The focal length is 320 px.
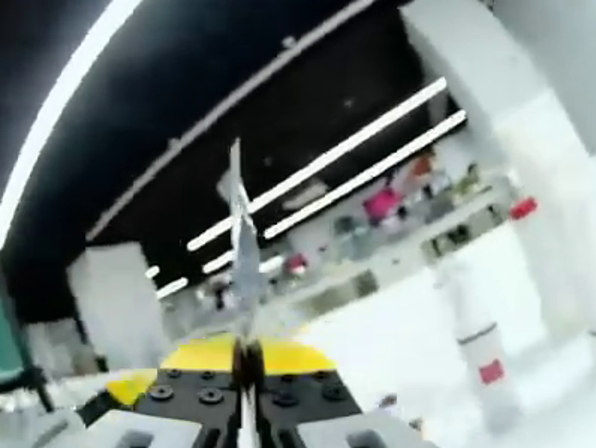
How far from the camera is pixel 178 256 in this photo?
5382 mm

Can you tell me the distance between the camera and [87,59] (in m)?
1.429

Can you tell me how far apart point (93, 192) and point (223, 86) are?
213.9cm

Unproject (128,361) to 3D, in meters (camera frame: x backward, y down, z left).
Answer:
(-3.685, 1.991, 2.279)

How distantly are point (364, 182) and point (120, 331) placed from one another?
441.6 cm

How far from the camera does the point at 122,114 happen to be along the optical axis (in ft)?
8.270

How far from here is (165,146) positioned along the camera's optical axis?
10.556ft

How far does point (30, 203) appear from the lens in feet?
9.444

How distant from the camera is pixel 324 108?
3.770 metres

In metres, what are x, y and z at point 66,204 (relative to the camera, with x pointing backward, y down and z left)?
(-3.263, -0.202, 2.914)

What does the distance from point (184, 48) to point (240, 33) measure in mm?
484

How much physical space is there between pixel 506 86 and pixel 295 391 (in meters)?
2.829

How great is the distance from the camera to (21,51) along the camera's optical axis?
1342 mm

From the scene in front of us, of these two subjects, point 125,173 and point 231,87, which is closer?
point 231,87

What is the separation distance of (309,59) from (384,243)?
2.756m

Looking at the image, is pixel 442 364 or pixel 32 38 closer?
pixel 442 364

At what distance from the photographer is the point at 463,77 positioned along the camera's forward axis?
2.179 metres

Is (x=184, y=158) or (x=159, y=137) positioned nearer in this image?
(x=159, y=137)

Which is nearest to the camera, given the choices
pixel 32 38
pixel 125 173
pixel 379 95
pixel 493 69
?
pixel 32 38

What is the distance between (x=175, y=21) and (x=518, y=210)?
2.519 meters

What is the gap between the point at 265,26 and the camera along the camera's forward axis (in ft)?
7.553

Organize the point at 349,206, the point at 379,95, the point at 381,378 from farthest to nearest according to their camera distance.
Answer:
the point at 349,206 > the point at 379,95 > the point at 381,378

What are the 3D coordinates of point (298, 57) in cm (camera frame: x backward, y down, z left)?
(-278.6, -159.8, -4.8)
